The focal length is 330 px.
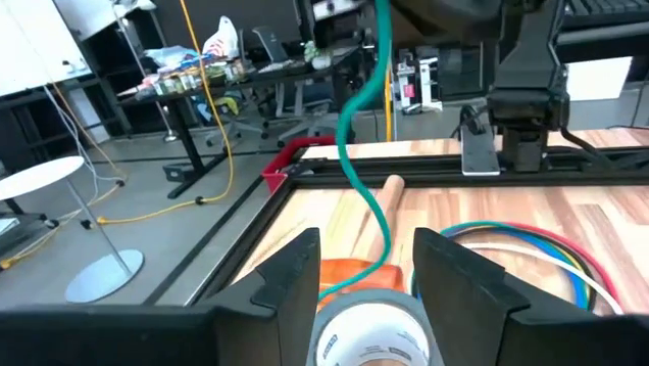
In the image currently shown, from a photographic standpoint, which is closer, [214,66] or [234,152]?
[214,66]

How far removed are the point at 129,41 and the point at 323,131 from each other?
2.51 m

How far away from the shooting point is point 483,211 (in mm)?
436

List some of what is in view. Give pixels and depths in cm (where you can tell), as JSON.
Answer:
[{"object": "green cord", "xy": [344, 140]}, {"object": "roll", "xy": [371, 331], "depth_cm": 26.2}]

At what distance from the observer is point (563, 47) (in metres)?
0.68

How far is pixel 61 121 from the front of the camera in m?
3.86

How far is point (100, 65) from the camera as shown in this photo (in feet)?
13.43

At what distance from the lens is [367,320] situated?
25.8 centimetres

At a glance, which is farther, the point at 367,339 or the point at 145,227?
the point at 145,227

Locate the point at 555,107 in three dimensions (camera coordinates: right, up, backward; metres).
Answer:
(0.280, 0.091, -0.393)

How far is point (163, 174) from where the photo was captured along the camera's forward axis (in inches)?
122.75

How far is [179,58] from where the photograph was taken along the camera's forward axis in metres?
2.24

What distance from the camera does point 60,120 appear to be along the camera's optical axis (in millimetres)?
3843

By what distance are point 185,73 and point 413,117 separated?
6.558 ft

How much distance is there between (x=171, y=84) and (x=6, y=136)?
2.68 m

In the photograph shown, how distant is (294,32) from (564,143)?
3086 mm

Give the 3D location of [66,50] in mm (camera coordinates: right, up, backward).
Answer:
(-2937, 1507, -3778)

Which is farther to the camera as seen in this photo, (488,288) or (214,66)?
(214,66)
